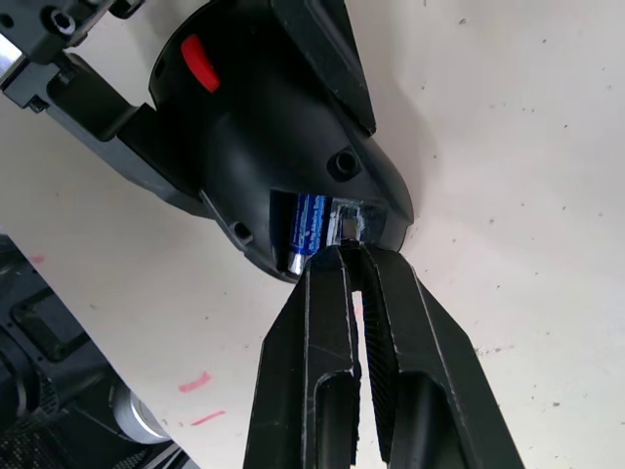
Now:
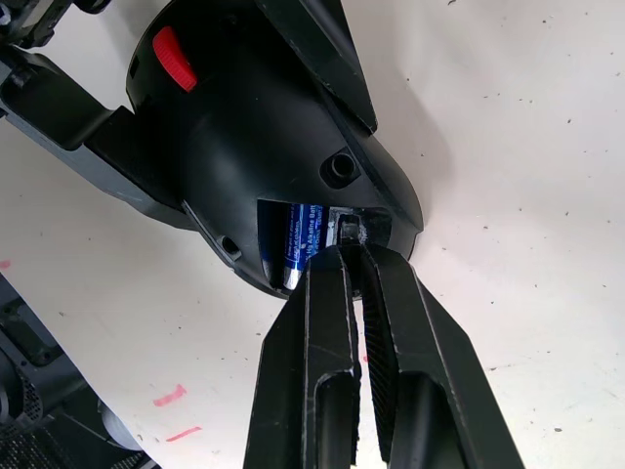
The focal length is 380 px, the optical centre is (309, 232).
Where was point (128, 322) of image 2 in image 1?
[151, 311]
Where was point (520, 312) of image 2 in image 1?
[519, 291]
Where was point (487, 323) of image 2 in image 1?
[489, 303]
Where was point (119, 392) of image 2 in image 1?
[140, 378]
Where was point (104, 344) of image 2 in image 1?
[127, 332]
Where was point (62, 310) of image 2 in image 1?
[87, 300]
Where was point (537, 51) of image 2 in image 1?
[530, 54]
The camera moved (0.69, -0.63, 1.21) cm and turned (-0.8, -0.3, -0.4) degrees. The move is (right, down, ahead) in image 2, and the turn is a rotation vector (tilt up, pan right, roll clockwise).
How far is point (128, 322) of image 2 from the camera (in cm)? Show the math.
In image 1: (151, 311)
Lens distortion: small
With the camera's turn undone = (151, 311) rotated by (0.8, 0.3, 0.4) degrees = (153, 304)
Shift in x = 153 - 128 = 25 px
Pixels from centre = 153 - 309 = -156 px
Depth = (focal length × move right - pixels from centre × move ahead) / shift = (380 × 0.69 - (-156) × 1.21) / 25 = (262.2 - (-188.76)) / 25 = 450.96 / 25 = 18.0 cm
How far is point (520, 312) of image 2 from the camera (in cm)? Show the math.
In image 1: (519, 291)
Lens distortion: small
With the camera's turn undone = (519, 291) rotated by (0.8, 0.3, 0.4) degrees = (521, 287)
Shift in y = 287 - 312 = -25 px
Pixels from centre = 287 - 232 = 55 px
Depth = (focal length × move down - pixels from centre × move ahead) / shift = (380 × (-0.63) - 55 × 1.21) / (-25) = (-239.4 - 66.55) / (-25) = -305.95 / (-25) = 12.2 cm
